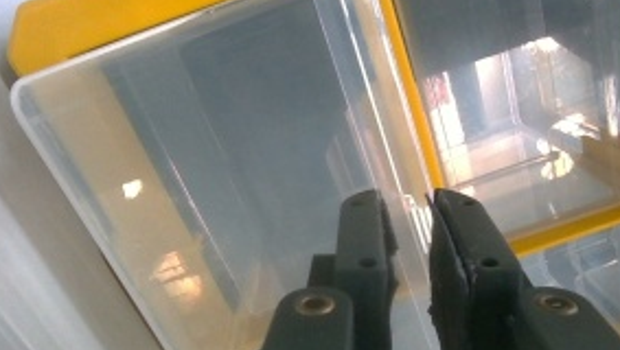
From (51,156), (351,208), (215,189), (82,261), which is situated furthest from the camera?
(215,189)

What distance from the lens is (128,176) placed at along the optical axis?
163 millimetres

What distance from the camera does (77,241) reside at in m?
0.154

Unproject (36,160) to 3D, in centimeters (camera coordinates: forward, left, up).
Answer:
(14.1, 7.5, 0.4)

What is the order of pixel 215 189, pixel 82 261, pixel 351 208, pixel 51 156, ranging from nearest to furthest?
1. pixel 351 208
2. pixel 51 156
3. pixel 82 261
4. pixel 215 189

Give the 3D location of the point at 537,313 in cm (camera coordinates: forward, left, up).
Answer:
(6.7, -3.4, -2.1)

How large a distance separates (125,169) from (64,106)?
0.034 meters

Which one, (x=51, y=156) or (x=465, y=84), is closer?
(x=51, y=156)

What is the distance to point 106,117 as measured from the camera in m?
0.147

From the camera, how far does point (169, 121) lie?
16.3cm

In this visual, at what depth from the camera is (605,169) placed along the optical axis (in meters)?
0.180

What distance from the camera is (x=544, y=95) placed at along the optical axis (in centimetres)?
17.2

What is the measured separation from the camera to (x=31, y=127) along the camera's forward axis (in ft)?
0.437

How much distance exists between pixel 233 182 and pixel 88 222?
49 millimetres

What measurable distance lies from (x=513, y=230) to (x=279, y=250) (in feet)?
0.309

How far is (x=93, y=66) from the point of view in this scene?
5.50 inches

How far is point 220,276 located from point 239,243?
15mm

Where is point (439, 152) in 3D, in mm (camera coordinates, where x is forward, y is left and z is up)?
(176, -49, 9)

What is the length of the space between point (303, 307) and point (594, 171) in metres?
0.160

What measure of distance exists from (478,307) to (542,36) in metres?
0.127

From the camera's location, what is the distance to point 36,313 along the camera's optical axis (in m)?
0.133

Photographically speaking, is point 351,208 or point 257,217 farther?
point 257,217

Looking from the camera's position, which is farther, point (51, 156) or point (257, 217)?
point (257, 217)
